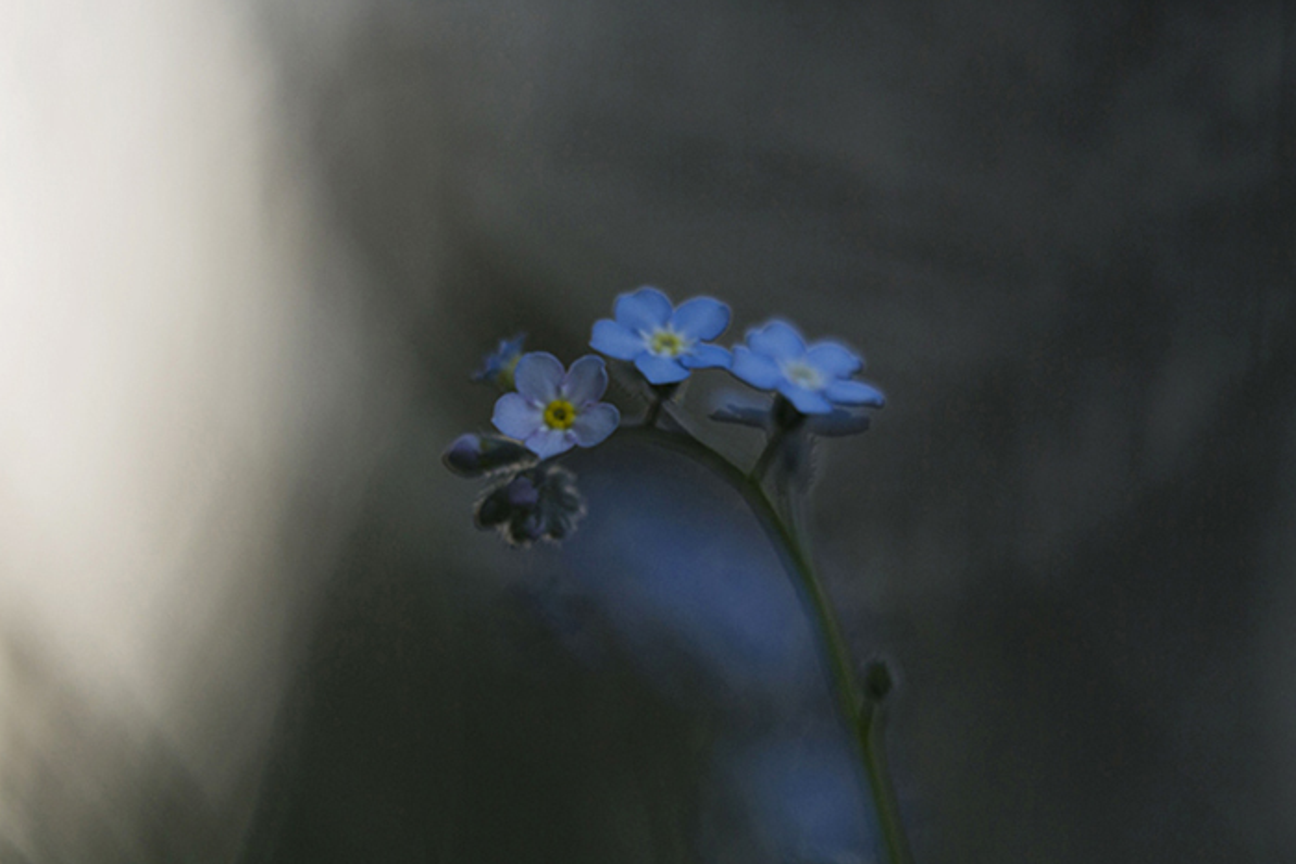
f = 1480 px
the flower cluster at pixel (663, 361) span - 2.1 centimetres.
